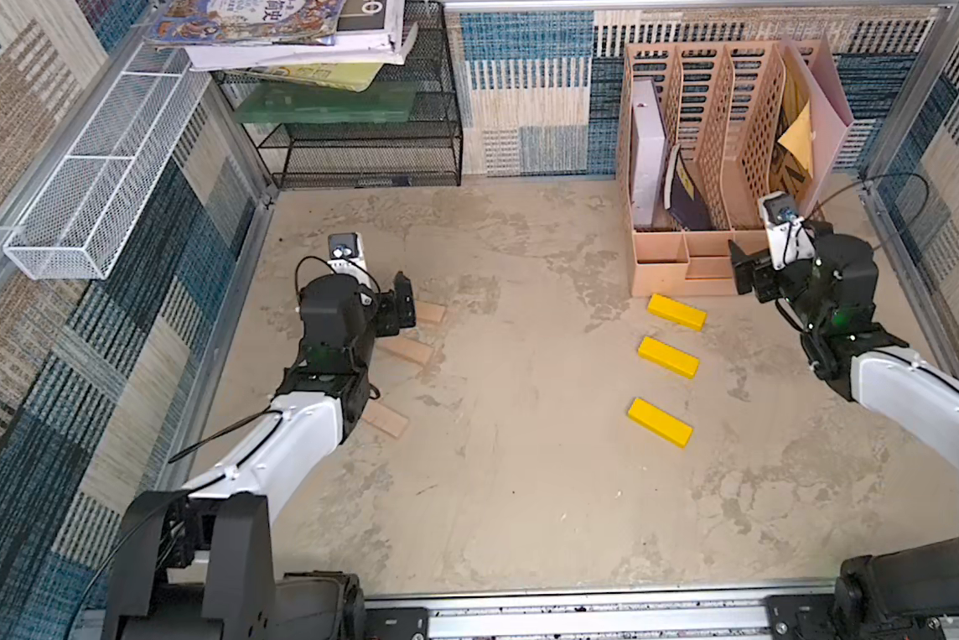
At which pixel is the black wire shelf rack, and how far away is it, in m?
(426, 149), 1.212 m
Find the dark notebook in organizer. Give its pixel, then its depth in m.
(690, 204), 1.099 m
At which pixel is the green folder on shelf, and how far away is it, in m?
(379, 103), 1.020 m
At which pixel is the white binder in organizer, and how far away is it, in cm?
(649, 130), 100.7 cm
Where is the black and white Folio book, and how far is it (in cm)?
(372, 28), 81.4 cm
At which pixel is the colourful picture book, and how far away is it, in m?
(211, 1), 0.830 m
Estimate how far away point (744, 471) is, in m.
0.879
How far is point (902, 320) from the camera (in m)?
1.037
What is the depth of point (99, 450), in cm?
80.4
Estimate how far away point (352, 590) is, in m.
0.682
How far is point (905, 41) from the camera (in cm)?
105.3
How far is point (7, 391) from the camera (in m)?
0.673
